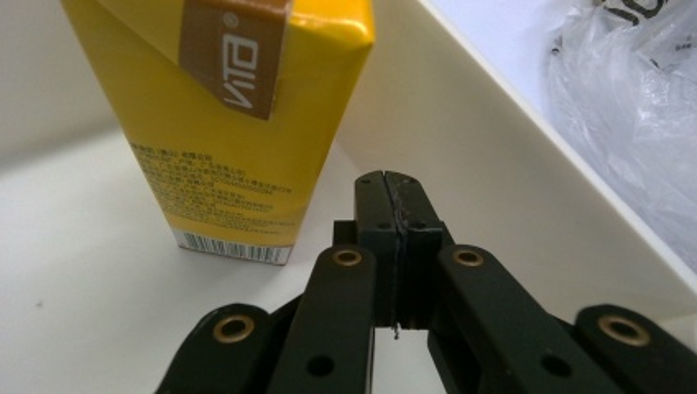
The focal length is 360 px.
Taking depth into account, what's the distance between the spot at (x=459, y=38) and the bin at (x=526, y=155)? A rough figure will do. Answer in a sentence. -> Between the spot at (x=459, y=38) and the bin at (x=526, y=155), the distance is 0.04 m.
Which of the spot at (x=533, y=271) and the spot at (x=669, y=202) is at the greater distance from the camera? Answer in a sentence. -> Comparing how far the spot at (x=533, y=271) and the spot at (x=669, y=202) are from the camera, the farther is the spot at (x=669, y=202).
What's the distance to the bin at (x=526, y=155) from the camera position? A rough figure will do. Answer in a sentence. -> In this image, the depth of the bin at (x=526, y=155) is roughly 0.10 m.
